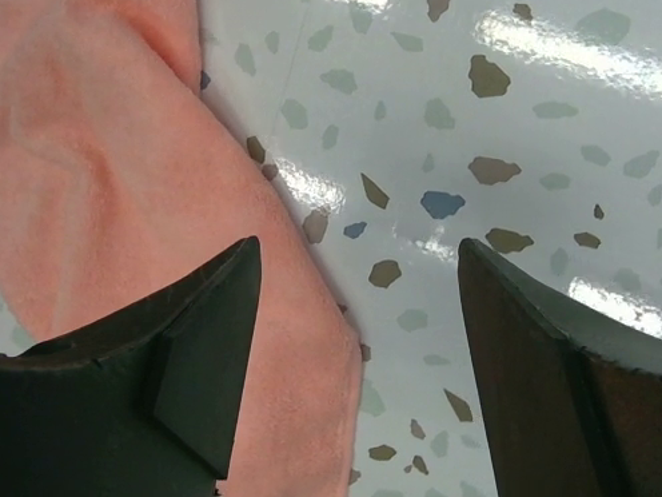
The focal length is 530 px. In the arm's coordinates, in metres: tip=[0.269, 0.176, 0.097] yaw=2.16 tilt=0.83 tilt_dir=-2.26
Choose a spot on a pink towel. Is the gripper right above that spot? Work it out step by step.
Pink towel: pixel (114, 183)
Where the gripper would land: (420, 210)
Error right in the image ~ -0.163 m
Error up in the image ~ 0.008 m
Image right, in the arm's axes = (cos(yaw), sin(yaw)) = (cos(2.16), sin(2.16)) = (-0.556, 0.831)
Image up, in the arm's axes = (-sin(yaw), cos(yaw)) = (-0.831, -0.556)
Move = error right * image right + error up * image up = -0.163 * (-0.556, 0.831) + 0.008 * (-0.831, -0.556) = (0.084, -0.140) m
New position = tip + move = (0.269, 0.176) + (0.084, -0.140) = (0.353, 0.036) m
Length of the move = sqrt(0.084**2 + (-0.140)**2) = 0.163 m
Lined up (within 0.02 m)? 0.163 >= 0.02, so no
